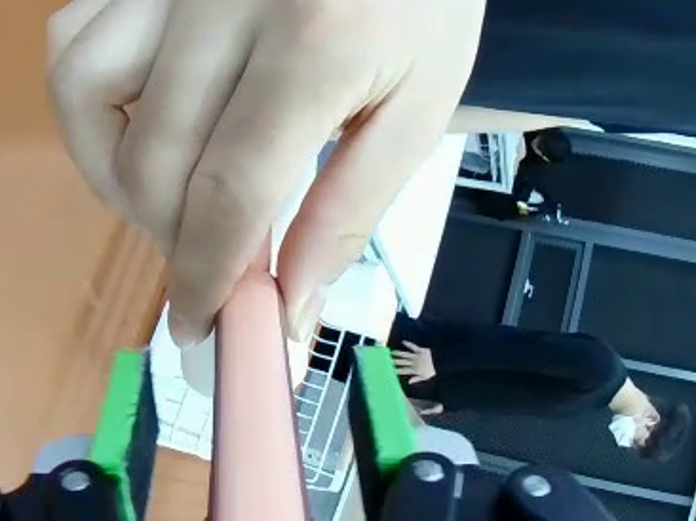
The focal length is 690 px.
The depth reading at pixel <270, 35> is sixteen centimetres.
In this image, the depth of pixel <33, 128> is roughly forty-six centimetres.
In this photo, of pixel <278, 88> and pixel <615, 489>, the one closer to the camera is pixel <278, 88>.
